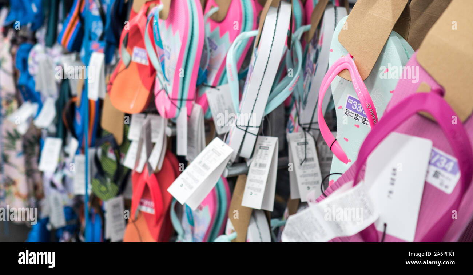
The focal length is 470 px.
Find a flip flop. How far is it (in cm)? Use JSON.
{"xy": [351, 98], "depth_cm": 48.5}
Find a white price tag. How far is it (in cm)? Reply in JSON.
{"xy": [398, 182], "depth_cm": 40.0}
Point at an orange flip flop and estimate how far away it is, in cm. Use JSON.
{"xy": [150, 203], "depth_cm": 78.8}
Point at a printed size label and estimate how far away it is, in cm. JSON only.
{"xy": [332, 217], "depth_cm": 39.8}
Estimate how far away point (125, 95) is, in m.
0.771
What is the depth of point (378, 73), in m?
0.460
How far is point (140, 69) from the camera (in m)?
0.757
